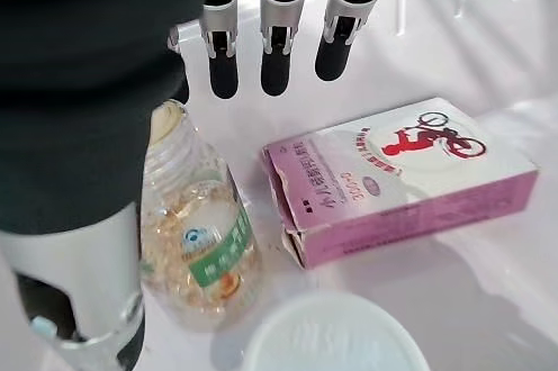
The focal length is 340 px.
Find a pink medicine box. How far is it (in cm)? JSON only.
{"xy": [396, 180], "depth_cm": 16.5}
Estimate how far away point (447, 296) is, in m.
0.138
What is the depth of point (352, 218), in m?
0.154
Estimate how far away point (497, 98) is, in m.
0.211
